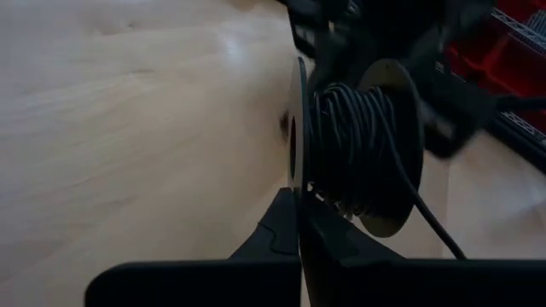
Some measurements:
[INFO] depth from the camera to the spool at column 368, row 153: 109 millimetres
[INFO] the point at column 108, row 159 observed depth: 144 millimetres
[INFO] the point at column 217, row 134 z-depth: 191 millimetres
